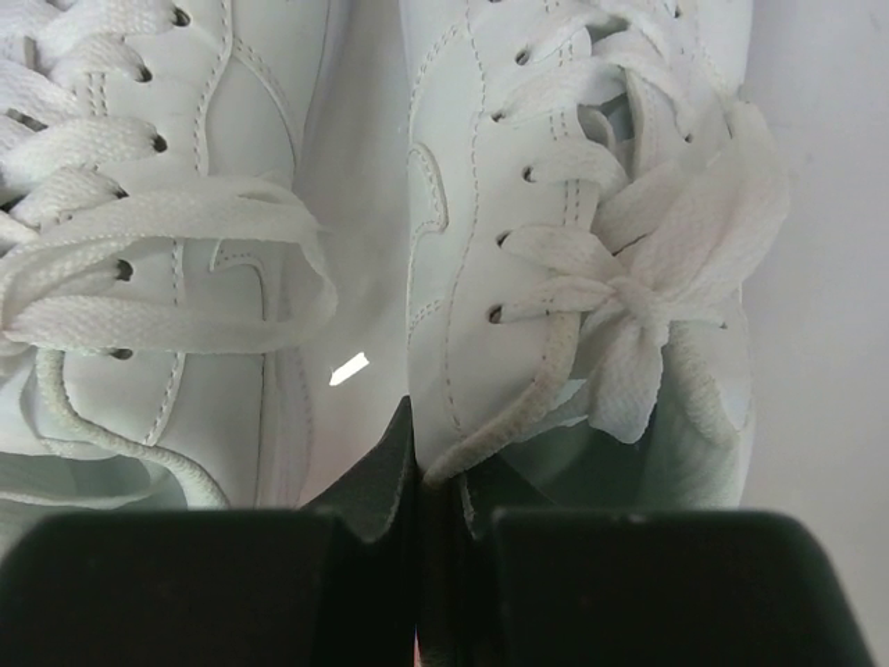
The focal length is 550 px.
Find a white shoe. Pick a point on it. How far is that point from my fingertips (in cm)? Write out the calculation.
Where the fingertips would meet: pixel (434, 410), depth ~ 14.9 cm
White shoe: pixel (600, 186), depth ~ 10.1 cm
Forward = object depth - fingertip depth = 10.1 - 14.9 = -4.8 cm
Right of the fingertips ~ 3.2 cm
Down from the fingertips ~ -4.8 cm
Total distance = sqrt(forward**2 + right**2 + down**2) = sqrt((-4.8)**2 + 3.2**2 + (-4.8)**2) = 7.5 cm
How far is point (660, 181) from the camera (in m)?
0.100
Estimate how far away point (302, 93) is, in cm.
13.6
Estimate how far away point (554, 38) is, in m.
0.108
